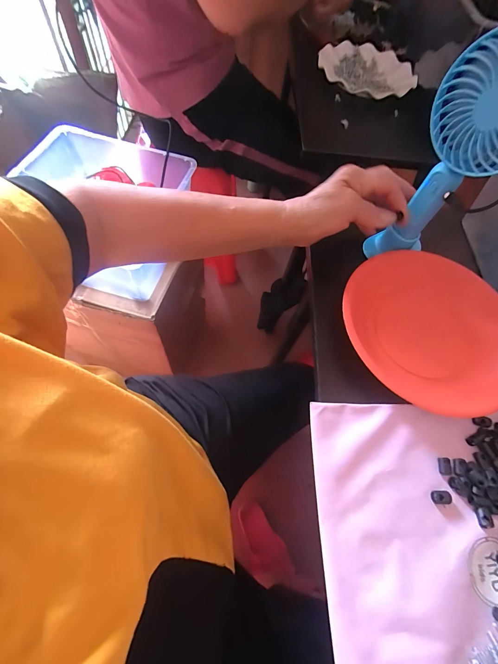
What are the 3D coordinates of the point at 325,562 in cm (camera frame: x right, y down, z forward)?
(6.1, 18.5, 24.1)

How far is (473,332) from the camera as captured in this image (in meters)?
0.340

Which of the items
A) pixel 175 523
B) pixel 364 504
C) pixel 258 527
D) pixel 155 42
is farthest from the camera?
pixel 258 527

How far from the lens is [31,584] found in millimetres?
133

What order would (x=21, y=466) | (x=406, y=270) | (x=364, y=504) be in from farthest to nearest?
(x=406, y=270) → (x=364, y=504) → (x=21, y=466)

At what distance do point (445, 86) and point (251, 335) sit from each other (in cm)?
96.3

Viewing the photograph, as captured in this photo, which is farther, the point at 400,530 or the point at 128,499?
the point at 400,530

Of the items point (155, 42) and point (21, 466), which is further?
point (155, 42)

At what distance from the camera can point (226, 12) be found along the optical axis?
0.680 metres

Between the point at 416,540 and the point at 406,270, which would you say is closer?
the point at 416,540

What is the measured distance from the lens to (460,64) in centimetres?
25.1

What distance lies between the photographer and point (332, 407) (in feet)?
0.959

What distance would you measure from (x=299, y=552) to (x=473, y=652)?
2.220 ft

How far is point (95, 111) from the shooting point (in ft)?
3.144

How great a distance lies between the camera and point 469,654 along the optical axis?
22.1 centimetres

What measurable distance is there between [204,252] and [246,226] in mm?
64

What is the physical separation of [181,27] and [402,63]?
0.453 m

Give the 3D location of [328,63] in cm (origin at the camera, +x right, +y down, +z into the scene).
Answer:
(15.6, -52.8, 59.1)

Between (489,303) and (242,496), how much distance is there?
799 millimetres

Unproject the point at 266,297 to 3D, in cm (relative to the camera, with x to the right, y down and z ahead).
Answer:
(6.1, -11.8, 102.7)

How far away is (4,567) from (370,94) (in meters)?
0.754

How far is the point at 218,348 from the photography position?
119.6 centimetres

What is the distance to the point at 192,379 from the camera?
47.7 cm
